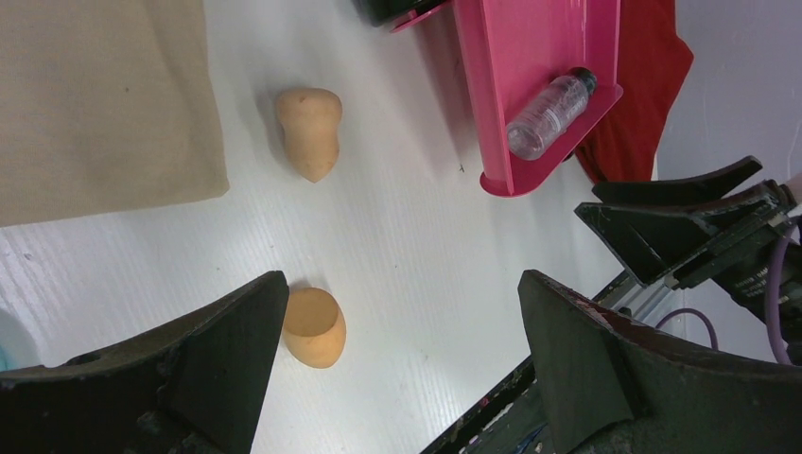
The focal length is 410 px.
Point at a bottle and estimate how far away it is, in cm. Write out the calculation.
Pixel: (538, 125)
Opposite edges: (537, 97), (567, 127)
Apparent size = √((567 - 537)² + (127 - 97)²) = 42 px
Physical size ≈ 3.2 cm
Depth = focal length · physical size / apparent size = 410 · 3.2 / 42 = 31.2 cm
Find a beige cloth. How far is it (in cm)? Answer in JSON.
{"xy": [113, 137], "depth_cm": 19.0}
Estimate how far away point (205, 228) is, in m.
0.235
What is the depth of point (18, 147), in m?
0.171
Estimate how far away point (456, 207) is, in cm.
35.5
